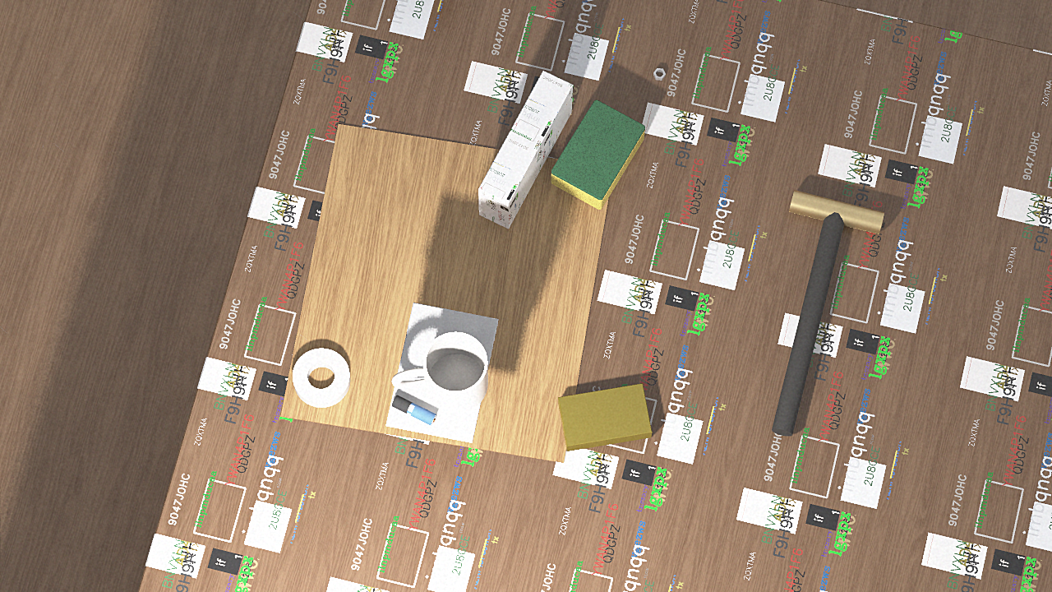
### For this image, is the sponge at pixel x=597, y=154 less than 2 meters away from the camera?
(A) No
(B) Yes
A

### Not the pixel distance, the real one: how far is the box at pixel x=525, y=150 from the mug at pixel x=450, y=372?
(A) 0.8 meters
(B) 1.3 meters
(C) 0.5 meters
(D) 0.3 meters
D

### For this image, determine the depth of the mug at pixel x=450, y=372.
(A) 2.5 meters
(B) 5.1 meters
(C) 3.6 meters
(D) 7.4 meters
C

